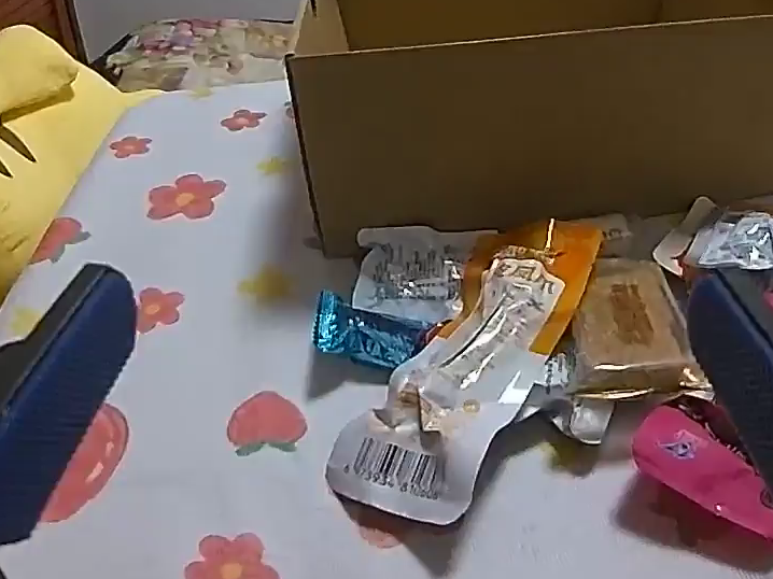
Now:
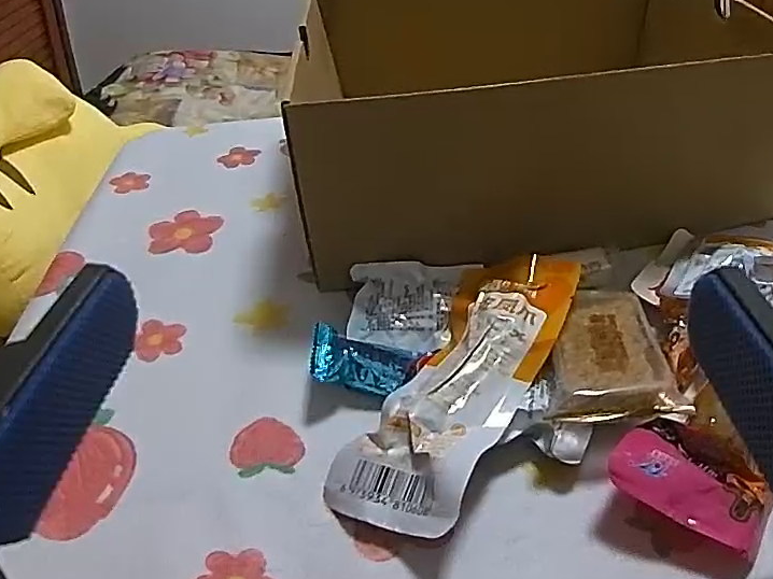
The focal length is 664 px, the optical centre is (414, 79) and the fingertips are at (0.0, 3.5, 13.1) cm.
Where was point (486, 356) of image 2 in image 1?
[501, 327]
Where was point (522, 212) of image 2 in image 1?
[536, 179]
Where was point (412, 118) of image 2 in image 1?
[423, 73]
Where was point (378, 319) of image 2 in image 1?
[386, 286]
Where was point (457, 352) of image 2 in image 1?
[469, 323]
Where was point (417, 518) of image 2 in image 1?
[426, 501]
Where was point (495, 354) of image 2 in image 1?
[511, 325]
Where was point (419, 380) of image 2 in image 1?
[429, 352]
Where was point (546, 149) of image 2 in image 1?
[566, 106]
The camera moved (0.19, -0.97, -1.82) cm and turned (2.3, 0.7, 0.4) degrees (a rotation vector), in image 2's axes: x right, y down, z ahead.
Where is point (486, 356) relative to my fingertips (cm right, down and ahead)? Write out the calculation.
Same point in image 1: (501, 327)
Lens distortion: significant, but it mostly cancels in the depth
Without the rotation = (501, 327) rotated by (-2.3, -0.7, -0.4) degrees = (496, 357)
Parallax in x = 496 − 486 = 10 px
Pixels from centre = 496 − 414 = 82 px
Depth = (focal length × move right − pixels from centre × move ahead) ÷ parallax = (664 × 0.19 − 82 × (-1.82)) ÷ 10 = (126.16 − (-149.24)) ÷ 10 = 275.4 ÷ 10 = 27.5 cm
Right of the camera ≈ 3.2 cm
Down from the camera ≈ 12.3 cm
From the fingertips = (right, down, depth) − fingertips = (3.2, 12.3, 27.5) − (0.0, 3.5, 13.1) = (3.2, 8.8, 14.4) cm
Between the fingers? no
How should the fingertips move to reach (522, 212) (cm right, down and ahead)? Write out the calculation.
Same point in image 1: (536, 179)
Lens distortion: too large to triangulate
Estimated depth ≈ 35.4 cm
Right of the camera ≈ 5.9 cm
Down from the camera ≈ 7.3 cm
From the fingertips = (right, down, depth) − fingertips = (5.9, 7.3, 35.4) − (0.0, 3.5, 13.1) = (5.9, 3.8, 22.3) cm
Between the fingers? no
